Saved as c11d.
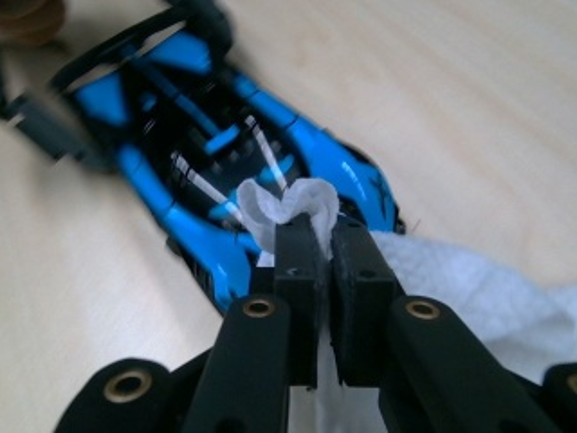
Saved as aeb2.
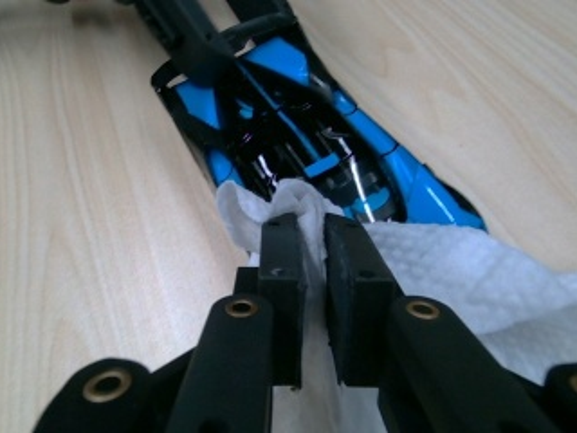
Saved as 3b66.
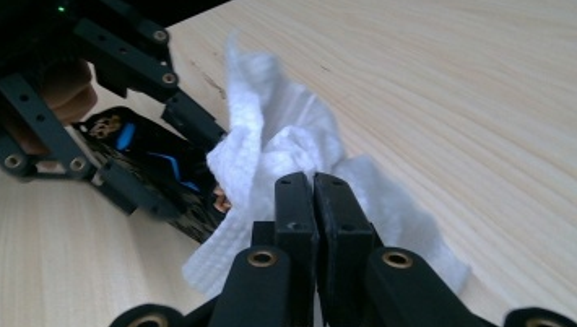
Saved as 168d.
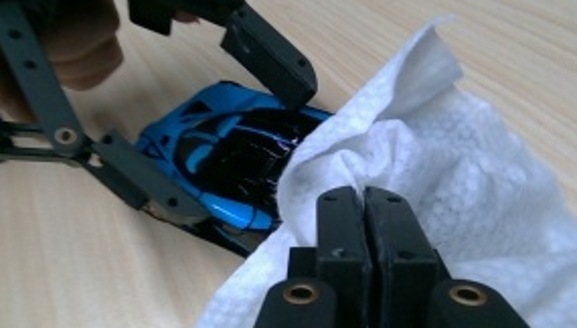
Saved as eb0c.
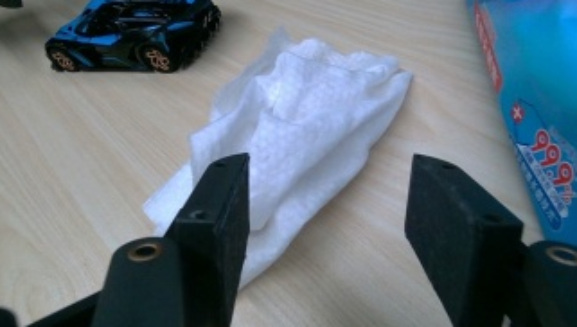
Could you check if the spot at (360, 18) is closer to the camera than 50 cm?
yep
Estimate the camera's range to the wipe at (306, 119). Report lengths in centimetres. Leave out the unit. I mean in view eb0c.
16.3
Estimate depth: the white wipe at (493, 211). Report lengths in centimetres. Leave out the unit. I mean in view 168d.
11.9
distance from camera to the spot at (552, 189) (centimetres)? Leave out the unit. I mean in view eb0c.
12.4
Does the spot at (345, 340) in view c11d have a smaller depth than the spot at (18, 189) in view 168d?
yep
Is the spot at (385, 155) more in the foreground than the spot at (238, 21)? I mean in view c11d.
yep
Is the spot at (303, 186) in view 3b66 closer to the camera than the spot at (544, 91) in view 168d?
yep
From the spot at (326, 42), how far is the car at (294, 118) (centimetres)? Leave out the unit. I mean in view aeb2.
8.7
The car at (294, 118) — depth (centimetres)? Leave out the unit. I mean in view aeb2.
14.6
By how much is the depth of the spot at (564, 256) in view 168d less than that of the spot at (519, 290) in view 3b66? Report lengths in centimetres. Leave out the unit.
4.0
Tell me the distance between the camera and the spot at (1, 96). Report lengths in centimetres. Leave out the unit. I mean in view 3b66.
14.5
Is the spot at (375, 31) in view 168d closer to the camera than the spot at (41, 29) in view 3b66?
nope
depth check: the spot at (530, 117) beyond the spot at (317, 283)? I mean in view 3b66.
yep
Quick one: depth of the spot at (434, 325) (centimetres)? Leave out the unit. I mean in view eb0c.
12.5
